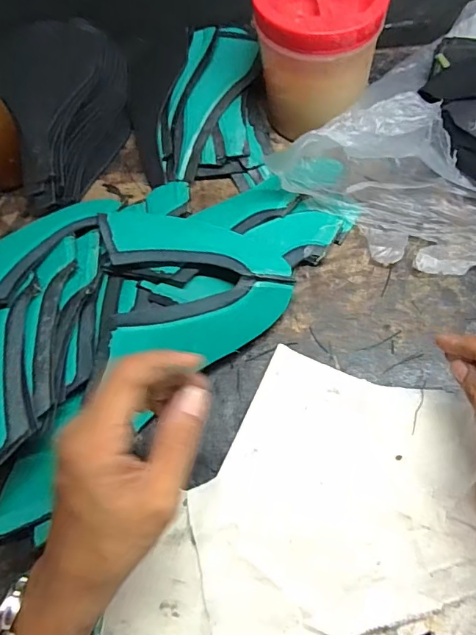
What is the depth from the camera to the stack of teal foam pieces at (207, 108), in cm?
50.1
